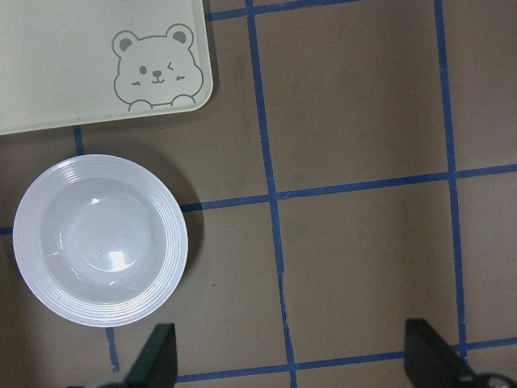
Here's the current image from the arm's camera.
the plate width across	22.2 centimetres
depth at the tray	48.0 centimetres
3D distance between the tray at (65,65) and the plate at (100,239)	23.0 centimetres
